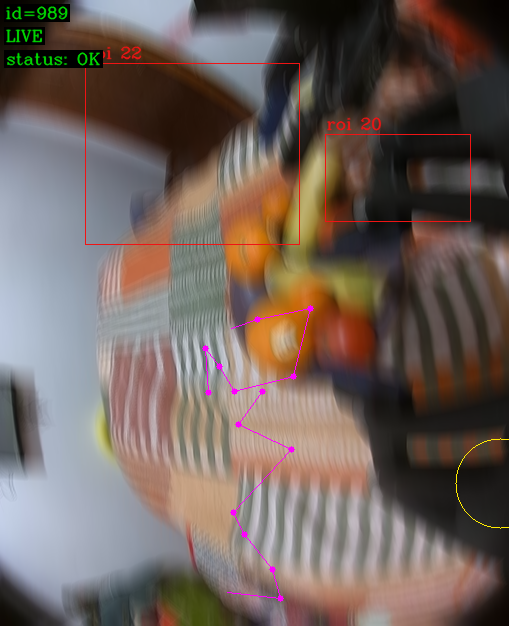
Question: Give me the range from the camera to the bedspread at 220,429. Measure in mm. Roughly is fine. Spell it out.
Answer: two hundred ninety-two millimetres

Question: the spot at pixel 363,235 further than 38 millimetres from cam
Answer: yes

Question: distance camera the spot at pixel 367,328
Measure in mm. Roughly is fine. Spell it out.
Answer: one hundred sixty-five millimetres

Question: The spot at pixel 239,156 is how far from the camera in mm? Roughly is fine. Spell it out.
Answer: three hundred thirty-seven millimetres

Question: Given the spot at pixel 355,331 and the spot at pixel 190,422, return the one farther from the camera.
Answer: the spot at pixel 190,422

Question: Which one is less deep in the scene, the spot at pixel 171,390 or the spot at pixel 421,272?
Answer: the spot at pixel 421,272

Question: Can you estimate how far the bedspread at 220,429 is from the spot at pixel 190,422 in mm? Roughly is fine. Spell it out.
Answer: fifty-two millimetres

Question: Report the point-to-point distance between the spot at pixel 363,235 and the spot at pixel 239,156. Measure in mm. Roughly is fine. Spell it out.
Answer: three hundred fifty-three millimetres

